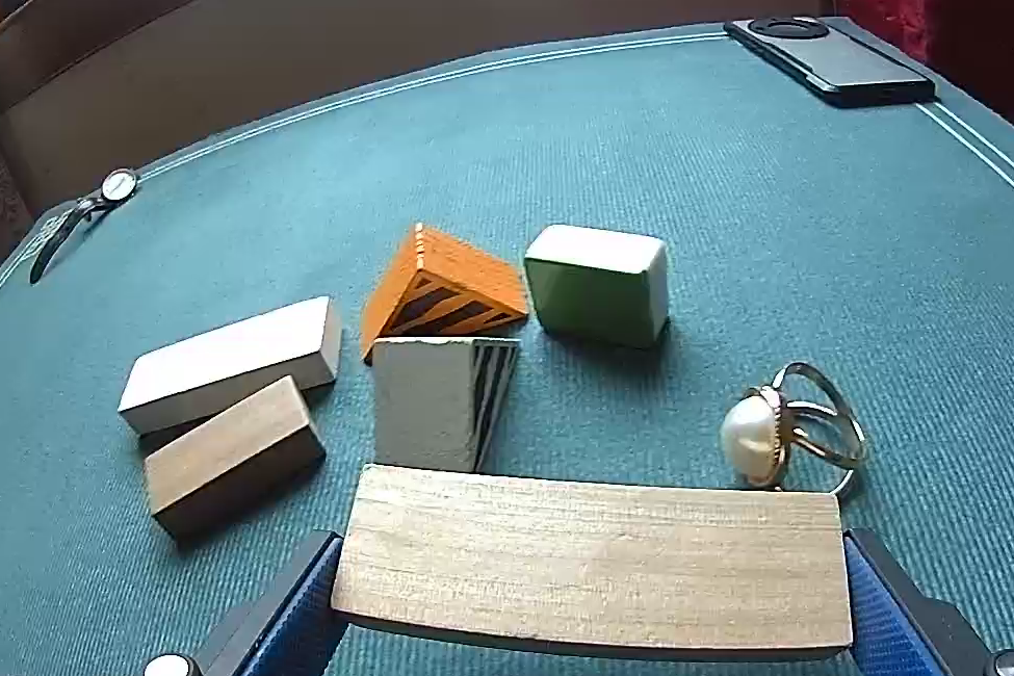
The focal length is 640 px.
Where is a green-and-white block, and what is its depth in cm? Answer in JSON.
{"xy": [598, 287], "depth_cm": 18.8}
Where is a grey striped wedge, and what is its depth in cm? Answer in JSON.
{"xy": [442, 401], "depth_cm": 16.5}
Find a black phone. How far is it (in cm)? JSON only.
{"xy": [842, 69], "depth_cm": 33.4}
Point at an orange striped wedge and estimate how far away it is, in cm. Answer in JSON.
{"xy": [442, 287], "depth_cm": 19.9}
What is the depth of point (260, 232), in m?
0.30
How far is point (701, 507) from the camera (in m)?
0.11
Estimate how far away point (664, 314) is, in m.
0.20
